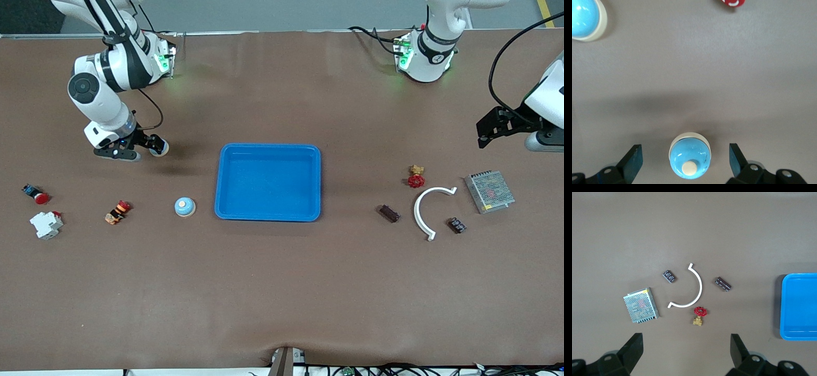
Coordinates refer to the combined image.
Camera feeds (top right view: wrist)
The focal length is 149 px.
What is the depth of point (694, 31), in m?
0.20
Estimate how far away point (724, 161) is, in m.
0.24
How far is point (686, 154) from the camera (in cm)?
19.2
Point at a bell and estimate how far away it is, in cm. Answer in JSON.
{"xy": [690, 160], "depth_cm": 18.9}
